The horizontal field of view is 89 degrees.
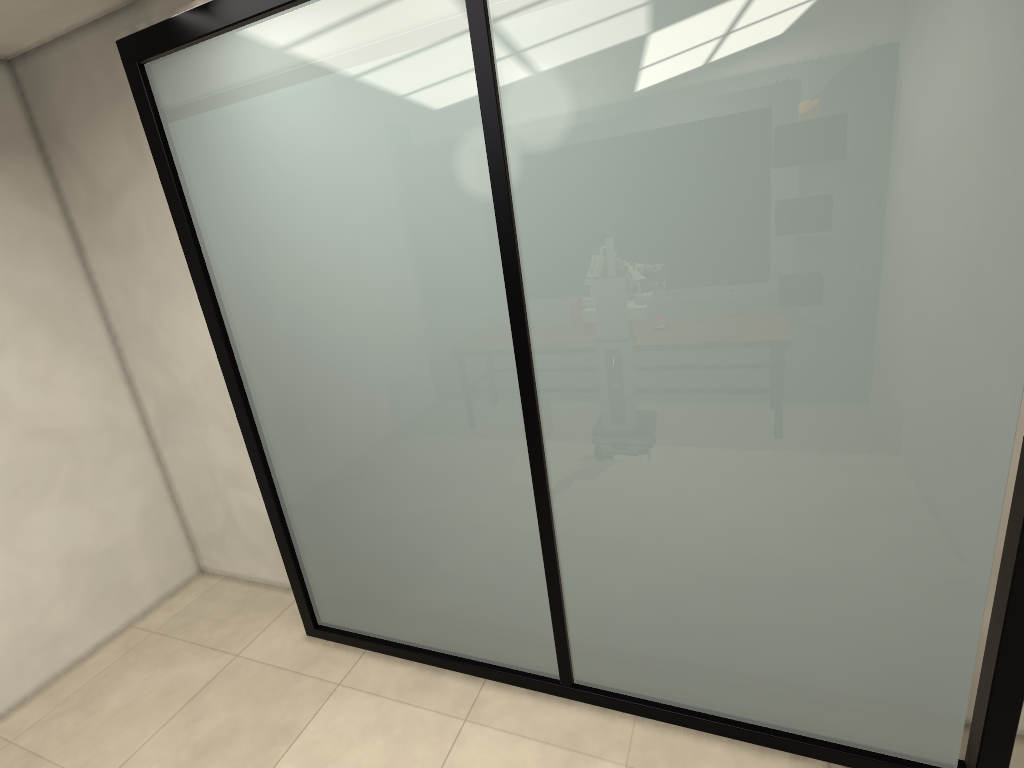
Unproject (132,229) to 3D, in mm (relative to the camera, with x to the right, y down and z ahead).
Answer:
(-1718, -699, 2352)

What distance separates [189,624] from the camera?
266.9 cm

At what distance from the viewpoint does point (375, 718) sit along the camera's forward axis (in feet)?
6.57

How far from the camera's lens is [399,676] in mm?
2176

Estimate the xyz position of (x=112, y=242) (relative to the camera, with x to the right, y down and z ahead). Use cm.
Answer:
(-186.9, -66.2, 243.0)

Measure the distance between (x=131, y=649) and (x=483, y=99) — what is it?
2.97 m

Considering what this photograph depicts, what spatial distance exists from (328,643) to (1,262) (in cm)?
221.5

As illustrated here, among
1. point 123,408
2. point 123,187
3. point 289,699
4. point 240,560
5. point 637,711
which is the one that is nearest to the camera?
point 637,711

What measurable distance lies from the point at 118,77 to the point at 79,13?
0.22m

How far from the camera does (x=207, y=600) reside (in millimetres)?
2836

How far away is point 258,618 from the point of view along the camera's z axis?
8.663 ft

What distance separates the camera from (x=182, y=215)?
1.87 m

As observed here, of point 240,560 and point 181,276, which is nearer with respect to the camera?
point 181,276

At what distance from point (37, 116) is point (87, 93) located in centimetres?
38.6

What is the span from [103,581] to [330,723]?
152.4cm

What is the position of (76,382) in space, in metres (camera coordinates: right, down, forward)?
(-2.110, -0.007, 2.517)

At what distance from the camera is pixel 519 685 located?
2.04 m

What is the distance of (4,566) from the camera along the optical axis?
2.27 metres

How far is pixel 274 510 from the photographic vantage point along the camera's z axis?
2243 millimetres

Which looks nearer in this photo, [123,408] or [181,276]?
[181,276]

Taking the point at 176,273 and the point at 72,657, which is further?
the point at 72,657

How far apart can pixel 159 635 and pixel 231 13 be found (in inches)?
109.00

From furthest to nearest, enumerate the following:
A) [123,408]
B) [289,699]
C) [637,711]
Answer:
1. [123,408]
2. [289,699]
3. [637,711]
